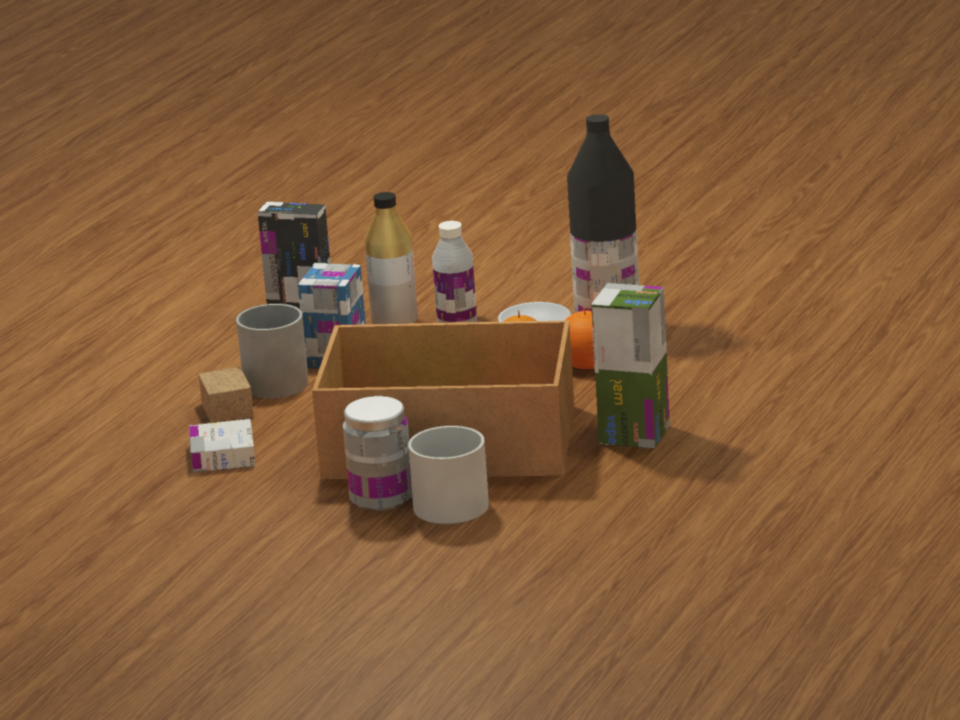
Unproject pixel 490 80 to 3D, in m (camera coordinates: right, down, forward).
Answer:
(0.018, -0.468, 5.144)

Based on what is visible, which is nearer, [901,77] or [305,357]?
[305,357]

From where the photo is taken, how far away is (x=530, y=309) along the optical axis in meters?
4.197

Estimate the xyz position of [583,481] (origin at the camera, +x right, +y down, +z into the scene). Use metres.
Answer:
(0.126, 0.147, 3.730)

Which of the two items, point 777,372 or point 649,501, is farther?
point 777,372

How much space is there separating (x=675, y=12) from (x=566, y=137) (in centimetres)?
65.1

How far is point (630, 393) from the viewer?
3781mm

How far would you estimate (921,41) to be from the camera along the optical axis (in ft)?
17.011

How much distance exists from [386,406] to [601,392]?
0.286 m

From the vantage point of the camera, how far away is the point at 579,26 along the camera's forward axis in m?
5.383

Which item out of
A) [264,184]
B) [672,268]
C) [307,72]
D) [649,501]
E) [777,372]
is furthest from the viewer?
[307,72]

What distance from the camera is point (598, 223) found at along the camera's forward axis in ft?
13.174

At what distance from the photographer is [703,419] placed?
3870mm

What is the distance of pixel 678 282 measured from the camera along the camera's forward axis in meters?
4.286

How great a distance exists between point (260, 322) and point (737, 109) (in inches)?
46.24

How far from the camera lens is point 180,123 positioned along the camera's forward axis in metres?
5.045

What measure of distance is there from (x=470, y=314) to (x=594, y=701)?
102.8cm
